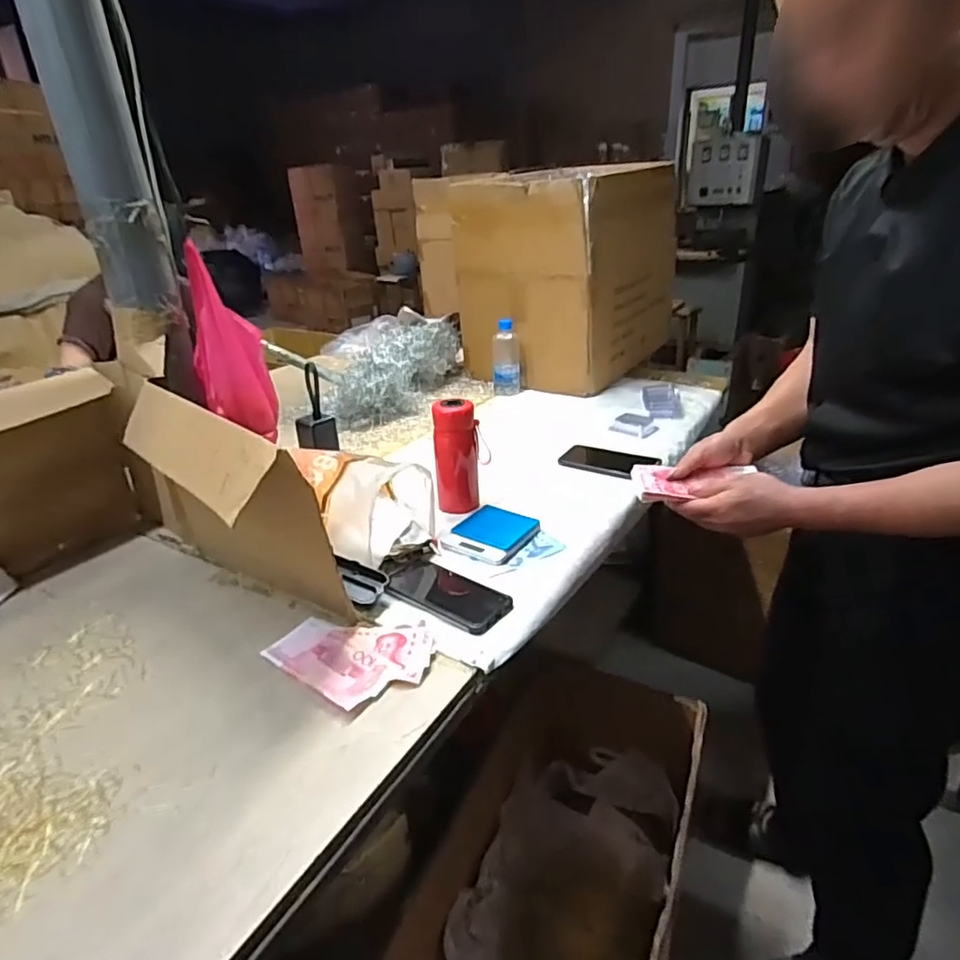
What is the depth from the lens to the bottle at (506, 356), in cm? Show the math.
Edges: (507, 317), (506, 395)
Physical size across the view ≈ 19.6 cm
Size in pixels = √((507 - 506)² + (395 - 317)²) = 78 px
Focal length ≈ 590 px
Distance = focal length · physical size / size in pixels = 590 · 19.6 / 78 = 148.3 cm
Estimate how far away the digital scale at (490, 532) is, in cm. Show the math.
Edges: (439, 545), (539, 523)
Physical size across the view ≈ 15.3 cm
Size in pixels = √((539 - 439)² + (545 - 523)²) = 102 px
Distance = focal length · physical size / size in pixels = 590 · 15.3 / 102 = 88.5 cm
